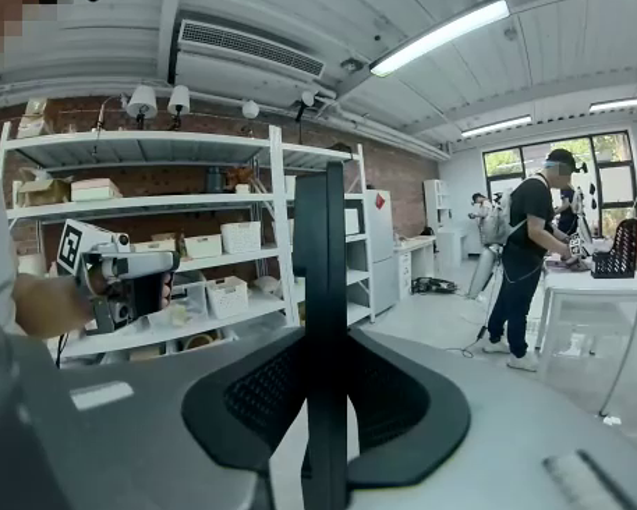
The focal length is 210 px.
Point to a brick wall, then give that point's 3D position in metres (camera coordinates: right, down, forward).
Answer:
[404,188], at (1.698, -1.282, 3.785)

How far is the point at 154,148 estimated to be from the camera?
1.21 meters

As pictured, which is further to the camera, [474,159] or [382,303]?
[474,159]

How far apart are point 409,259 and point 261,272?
204.7 cm

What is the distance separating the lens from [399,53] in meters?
1.15

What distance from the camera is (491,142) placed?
11.872 feet

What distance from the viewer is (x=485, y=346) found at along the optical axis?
149.8cm

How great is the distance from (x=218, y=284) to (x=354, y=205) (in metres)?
1.64

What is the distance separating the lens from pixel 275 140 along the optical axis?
1502 mm

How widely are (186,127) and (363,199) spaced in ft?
6.40

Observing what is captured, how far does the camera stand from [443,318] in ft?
7.17

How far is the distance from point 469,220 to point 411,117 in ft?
10.06

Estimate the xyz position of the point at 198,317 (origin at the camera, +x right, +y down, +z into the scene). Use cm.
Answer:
(-84.1, 44.9, 137.6)

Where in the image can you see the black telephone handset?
(324, 255)

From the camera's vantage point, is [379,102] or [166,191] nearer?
[166,191]

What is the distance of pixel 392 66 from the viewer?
1.31 metres

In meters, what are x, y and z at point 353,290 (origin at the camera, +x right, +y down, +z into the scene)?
(0.423, 0.440, 2.556)

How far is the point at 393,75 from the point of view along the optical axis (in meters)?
1.91

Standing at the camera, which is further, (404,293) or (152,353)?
(404,293)
